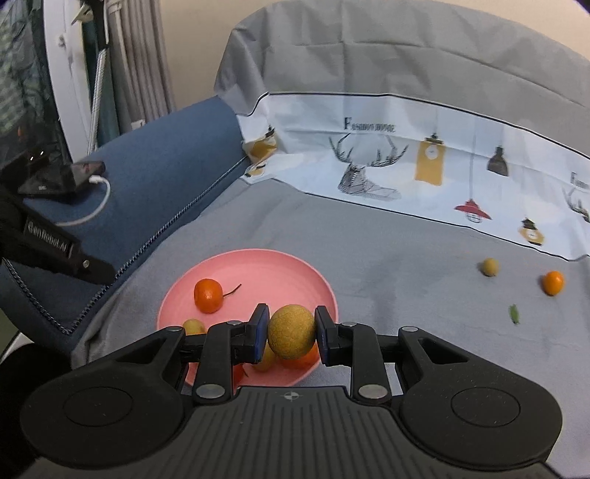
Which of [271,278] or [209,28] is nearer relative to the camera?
[271,278]

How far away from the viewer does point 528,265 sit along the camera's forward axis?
0.337m

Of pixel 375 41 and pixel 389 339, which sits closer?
pixel 389 339

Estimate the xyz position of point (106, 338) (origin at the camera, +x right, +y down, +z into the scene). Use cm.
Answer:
(-21.4, 10.5, 25.2)

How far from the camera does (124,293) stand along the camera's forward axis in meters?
0.304

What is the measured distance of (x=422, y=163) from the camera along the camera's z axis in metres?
0.540

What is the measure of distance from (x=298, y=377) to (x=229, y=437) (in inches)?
8.15

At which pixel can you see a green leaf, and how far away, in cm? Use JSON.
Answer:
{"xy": [514, 314], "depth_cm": 27.6}

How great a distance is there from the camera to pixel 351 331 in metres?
0.096

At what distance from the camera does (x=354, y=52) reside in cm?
48.4

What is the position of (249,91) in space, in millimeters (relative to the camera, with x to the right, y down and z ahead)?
(-100, -362, 565)

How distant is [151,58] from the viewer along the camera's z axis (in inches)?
28.50

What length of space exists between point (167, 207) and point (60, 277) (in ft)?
0.677

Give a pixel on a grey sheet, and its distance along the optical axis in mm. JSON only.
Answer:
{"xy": [405, 258], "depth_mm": 378}

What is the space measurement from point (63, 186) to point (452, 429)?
0.392m

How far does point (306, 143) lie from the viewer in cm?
62.8

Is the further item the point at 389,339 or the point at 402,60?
the point at 402,60

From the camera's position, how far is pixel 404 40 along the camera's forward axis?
17.06 inches

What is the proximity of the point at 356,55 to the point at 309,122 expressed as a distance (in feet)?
0.649

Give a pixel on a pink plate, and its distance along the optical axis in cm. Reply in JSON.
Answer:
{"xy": [265, 265], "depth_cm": 36.1}

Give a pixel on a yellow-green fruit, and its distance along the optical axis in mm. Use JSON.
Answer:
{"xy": [490, 266], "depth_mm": 329}
